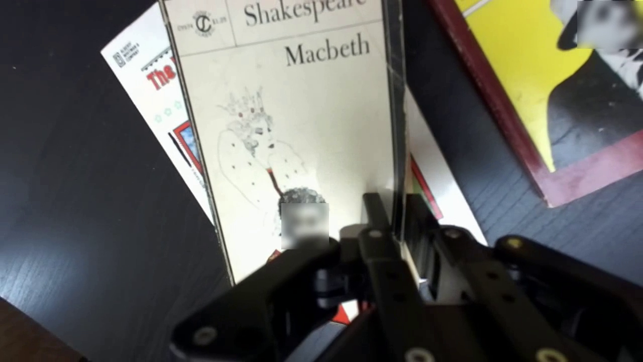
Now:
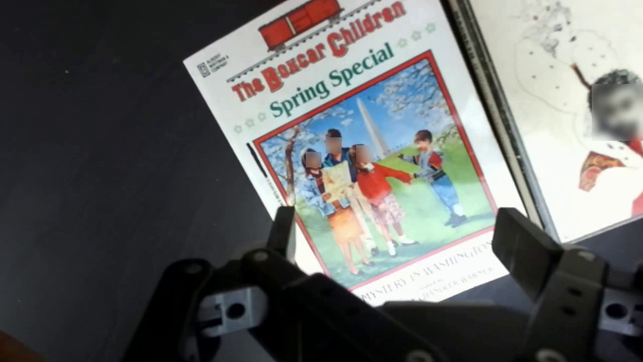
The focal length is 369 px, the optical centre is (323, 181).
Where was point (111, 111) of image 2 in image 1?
[49, 106]
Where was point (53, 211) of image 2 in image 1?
[20, 200]
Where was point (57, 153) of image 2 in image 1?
[13, 147]
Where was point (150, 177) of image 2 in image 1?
[91, 168]
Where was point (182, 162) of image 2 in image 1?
[114, 153]
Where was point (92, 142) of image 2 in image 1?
[38, 136]
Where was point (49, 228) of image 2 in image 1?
[20, 215]
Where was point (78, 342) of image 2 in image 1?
[59, 316]
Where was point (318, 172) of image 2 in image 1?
hidden
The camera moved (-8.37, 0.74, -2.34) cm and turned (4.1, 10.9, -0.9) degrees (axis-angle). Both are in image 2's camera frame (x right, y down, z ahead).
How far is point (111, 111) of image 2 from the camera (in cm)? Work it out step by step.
In image 1: (49, 106)
Lens distortion: small
With the camera's turn undone = (49, 106) rotated by (-4.1, -10.9, 0.9) degrees = (-73, 116)
Parallax in x = -73 − 111 = -184 px
Pixels from centre = -73 − 323 = -396 px
Depth = (focal length × move right − pixels from centre × move ahead) ÷ parallax = (369 × (-8.37) − (-396) × (-2.34)) ÷ (-184) = (-3088.53 − 926.64) ÷ (-184) = -4015.17 ÷ (-184) = 21.8 cm
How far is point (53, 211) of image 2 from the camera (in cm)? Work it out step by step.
In image 1: (20, 200)
Lens distortion: small
With the camera's turn undone = (20, 200) rotated by (-4.1, -10.9, 0.9) degrees = (-125, 227)
Parallax in x = -125 − 53 = -178 px
Pixels from centre = -125 − 323 = -448 px
Depth = (focal length × move right − pixels from centre × move ahead) ÷ parallax = (369 × (-8.37) − (-448) × (-2.34)) ÷ (-178) = (-3088.53 − 1048.32) ÷ (-178) = -4136.85 ÷ (-178) = 23.2 cm
